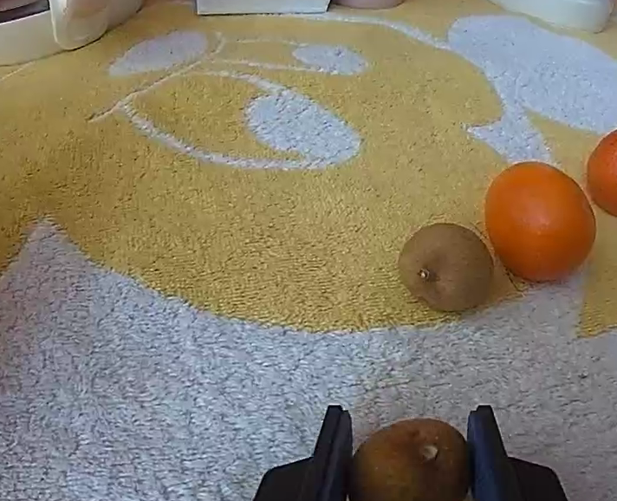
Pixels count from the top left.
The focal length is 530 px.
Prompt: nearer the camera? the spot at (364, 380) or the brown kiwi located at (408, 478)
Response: the brown kiwi located at (408, 478)

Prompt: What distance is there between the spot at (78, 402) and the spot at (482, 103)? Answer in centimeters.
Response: 22.9 centimeters

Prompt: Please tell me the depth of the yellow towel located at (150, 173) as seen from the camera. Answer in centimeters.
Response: 21.0 centimeters

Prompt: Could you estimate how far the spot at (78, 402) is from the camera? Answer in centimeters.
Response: 13.8 centimeters

